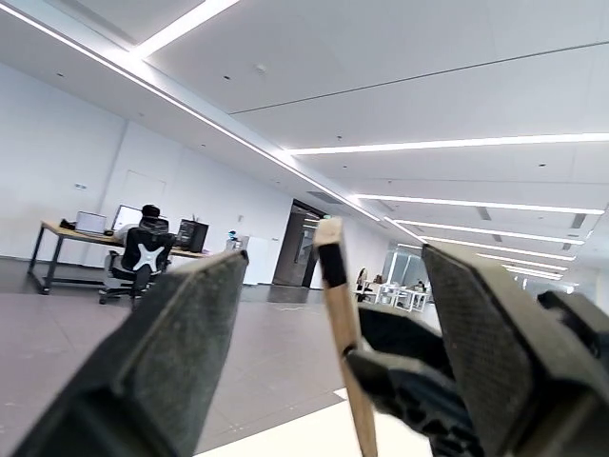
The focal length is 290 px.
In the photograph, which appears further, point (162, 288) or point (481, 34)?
point (481, 34)

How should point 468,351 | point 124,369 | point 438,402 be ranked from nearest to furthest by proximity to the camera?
point 124,369 → point 468,351 → point 438,402

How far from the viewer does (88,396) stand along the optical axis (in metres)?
0.044

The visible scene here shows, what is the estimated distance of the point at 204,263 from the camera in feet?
0.250

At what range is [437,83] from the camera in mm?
2262

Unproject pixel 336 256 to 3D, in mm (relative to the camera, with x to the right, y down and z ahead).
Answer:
(6, 6, 127)

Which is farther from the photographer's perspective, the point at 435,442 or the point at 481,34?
the point at 481,34

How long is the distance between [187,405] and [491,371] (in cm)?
6.7

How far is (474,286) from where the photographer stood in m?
0.068

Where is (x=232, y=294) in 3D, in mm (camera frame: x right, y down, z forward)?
(-27, 16, 87)

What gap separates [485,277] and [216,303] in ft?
0.220

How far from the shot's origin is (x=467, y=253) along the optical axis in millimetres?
79

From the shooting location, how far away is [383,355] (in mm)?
145

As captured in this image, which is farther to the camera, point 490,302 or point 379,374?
point 379,374

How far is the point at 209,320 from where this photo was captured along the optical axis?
72mm

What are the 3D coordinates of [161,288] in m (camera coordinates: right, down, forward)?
(-0.036, 0.010, 0.064)

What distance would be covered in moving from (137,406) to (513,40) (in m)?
2.482

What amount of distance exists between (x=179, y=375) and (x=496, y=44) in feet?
8.165

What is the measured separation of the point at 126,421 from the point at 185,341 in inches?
0.64

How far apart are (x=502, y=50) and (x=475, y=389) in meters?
2.497

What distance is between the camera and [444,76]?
2.186 meters

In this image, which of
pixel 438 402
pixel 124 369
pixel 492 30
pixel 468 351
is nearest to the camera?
pixel 124 369

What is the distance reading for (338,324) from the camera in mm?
137
